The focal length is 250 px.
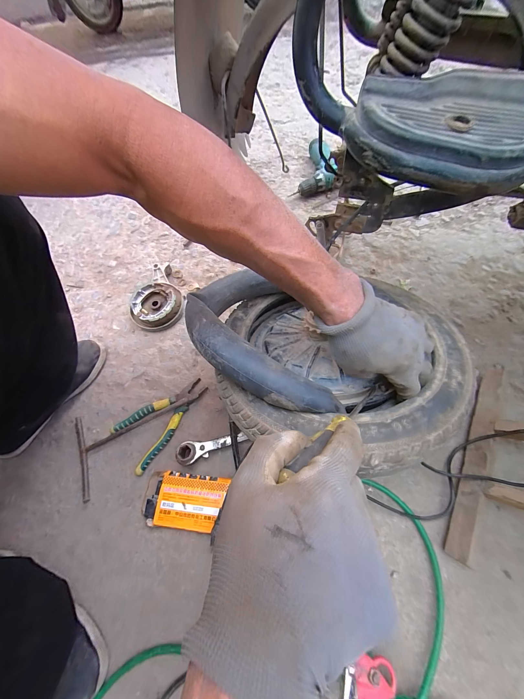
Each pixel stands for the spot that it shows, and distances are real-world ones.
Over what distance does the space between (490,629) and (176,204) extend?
0.639m

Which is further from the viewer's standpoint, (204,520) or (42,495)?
(42,495)

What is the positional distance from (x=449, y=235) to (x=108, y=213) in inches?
39.13

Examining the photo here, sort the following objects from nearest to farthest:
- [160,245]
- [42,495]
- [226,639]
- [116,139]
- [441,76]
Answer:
1. [226,639]
2. [116,139]
3. [441,76]
4. [42,495]
5. [160,245]

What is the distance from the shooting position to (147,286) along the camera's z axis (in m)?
0.583

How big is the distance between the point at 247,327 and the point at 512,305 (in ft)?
2.044

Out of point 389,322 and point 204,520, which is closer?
point 389,322

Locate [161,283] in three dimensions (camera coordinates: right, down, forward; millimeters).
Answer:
(-239, -157, 593)

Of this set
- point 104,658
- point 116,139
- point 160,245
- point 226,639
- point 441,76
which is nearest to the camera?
point 226,639

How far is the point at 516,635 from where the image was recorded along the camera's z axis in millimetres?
332

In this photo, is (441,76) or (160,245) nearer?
(441,76)

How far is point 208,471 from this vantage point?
0.443 meters

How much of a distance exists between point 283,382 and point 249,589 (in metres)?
0.175

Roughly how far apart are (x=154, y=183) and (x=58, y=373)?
0.332m

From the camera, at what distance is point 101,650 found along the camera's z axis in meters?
0.344

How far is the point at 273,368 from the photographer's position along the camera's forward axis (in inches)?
10.94

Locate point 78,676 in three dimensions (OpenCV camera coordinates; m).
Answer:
(-0.237, 0.422, 0.321)

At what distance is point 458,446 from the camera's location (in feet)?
1.412

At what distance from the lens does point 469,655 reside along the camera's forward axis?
32.7 cm

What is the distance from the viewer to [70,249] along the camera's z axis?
2.376 ft

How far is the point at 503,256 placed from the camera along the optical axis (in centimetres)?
62.7

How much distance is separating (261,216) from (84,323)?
582mm

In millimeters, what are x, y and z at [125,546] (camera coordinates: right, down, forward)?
(-222, 319, 403)
